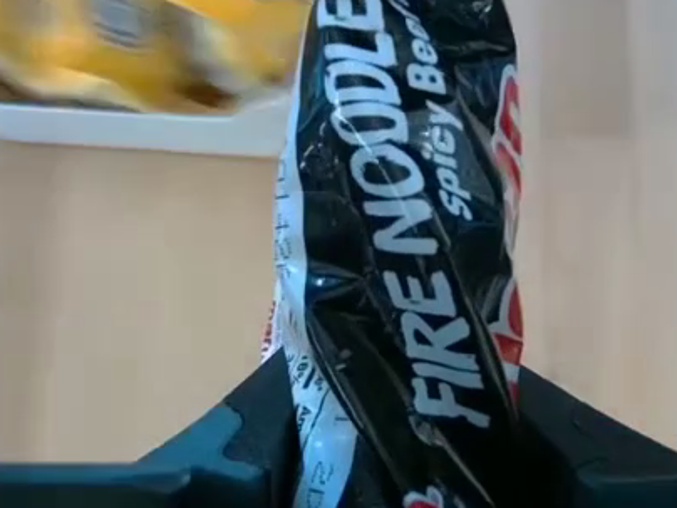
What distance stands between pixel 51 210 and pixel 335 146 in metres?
0.239

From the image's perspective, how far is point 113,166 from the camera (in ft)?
0.874

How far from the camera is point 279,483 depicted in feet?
0.205

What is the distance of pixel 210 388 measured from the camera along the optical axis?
0.812 ft

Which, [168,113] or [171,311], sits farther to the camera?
[171,311]

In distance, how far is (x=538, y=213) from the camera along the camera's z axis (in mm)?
258

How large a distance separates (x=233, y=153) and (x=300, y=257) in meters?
0.202

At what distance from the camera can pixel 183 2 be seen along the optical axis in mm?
170

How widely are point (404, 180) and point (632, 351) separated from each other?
0.224 meters

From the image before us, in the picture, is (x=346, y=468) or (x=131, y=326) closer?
(x=346, y=468)

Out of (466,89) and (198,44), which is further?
(198,44)

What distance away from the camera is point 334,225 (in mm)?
69

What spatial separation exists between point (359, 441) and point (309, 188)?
32mm

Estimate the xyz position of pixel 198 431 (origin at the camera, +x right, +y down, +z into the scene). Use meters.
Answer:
(-0.017, 0.022, 0.065)

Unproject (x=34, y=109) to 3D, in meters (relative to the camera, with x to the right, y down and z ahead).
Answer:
(-0.122, -0.058, 0.215)

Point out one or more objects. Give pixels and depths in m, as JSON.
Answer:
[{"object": "black Fire Noodle packet", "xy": [409, 254], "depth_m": 0.067}]

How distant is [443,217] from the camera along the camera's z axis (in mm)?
69

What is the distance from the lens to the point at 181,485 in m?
0.035
